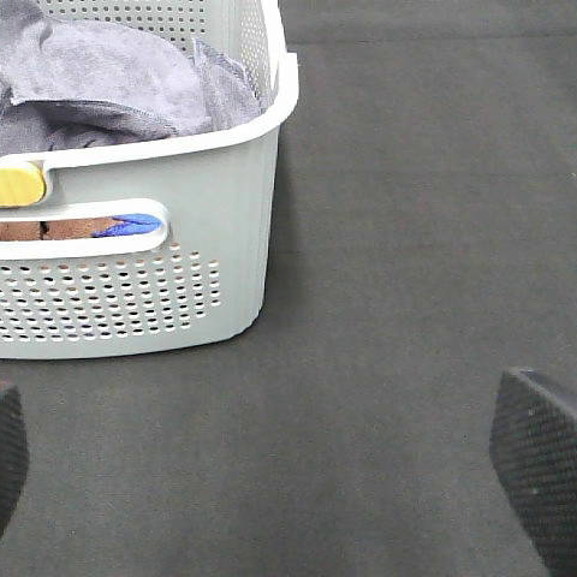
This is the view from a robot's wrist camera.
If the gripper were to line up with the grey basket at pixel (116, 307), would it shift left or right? left
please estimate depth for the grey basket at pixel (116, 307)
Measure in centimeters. around 36.1 centimeters
